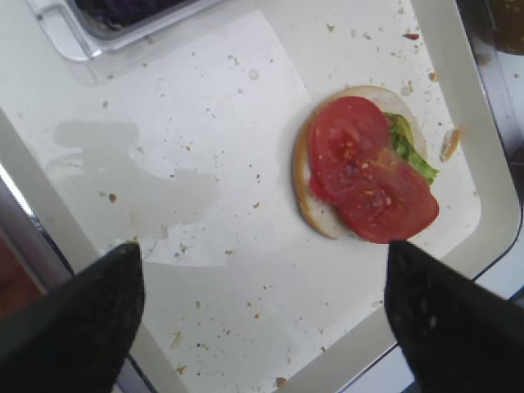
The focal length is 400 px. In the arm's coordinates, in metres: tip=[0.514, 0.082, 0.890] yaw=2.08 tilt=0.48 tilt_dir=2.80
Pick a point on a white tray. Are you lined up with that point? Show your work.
White tray: at (260, 70)
Going straight down, the gripper lands at: (192, 217)
Offset right in the image ≈ 0.038 m
Offset up in the image ≈ 0.081 m
Image right, in the arm's axes = (cos(yaw), sin(yaw)) = (cos(2.08), sin(2.08)) = (-0.487, 0.873)
Image up, in the arm's axes = (-sin(yaw), cos(yaw)) = (-0.873, -0.487)
Move = offset right * image right + offset up * image up = 0.038 * (-0.487, 0.873) + 0.081 * (-0.873, -0.487) = (-0.089, -0.006) m
New position = tip + move = (0.514, 0.082) + (-0.089, -0.006) = (0.425, 0.076) m
Length of the move = sqrt((-0.089)^2 + (-0.006)^2) = 0.089 m
Lined up (within 0.02 m)? 0.089 >= 0.02, so no
